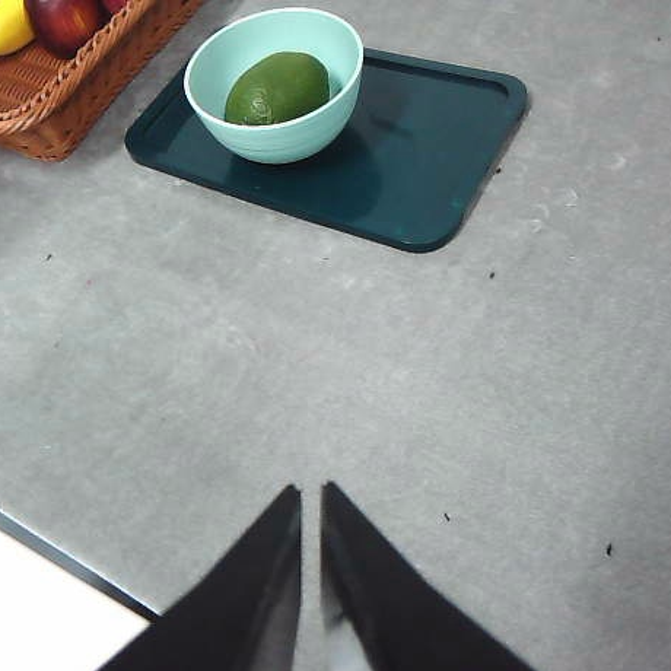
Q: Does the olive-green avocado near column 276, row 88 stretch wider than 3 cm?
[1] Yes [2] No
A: [1] Yes
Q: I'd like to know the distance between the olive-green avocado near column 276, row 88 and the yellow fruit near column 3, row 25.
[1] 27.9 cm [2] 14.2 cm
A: [1] 27.9 cm
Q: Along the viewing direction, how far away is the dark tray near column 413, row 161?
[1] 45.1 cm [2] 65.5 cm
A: [1] 45.1 cm
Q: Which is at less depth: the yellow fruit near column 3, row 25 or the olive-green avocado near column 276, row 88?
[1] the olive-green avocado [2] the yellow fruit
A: [1] the olive-green avocado
